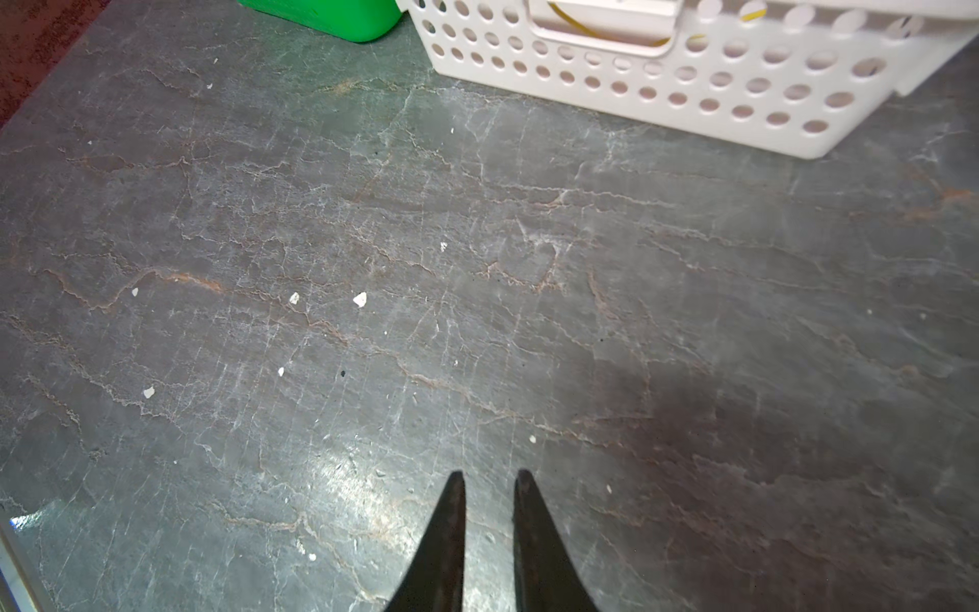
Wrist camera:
From the fingertips, the nearer of the white basket at x=773, y=81 and the green basket at x=355, y=20 is the white basket.
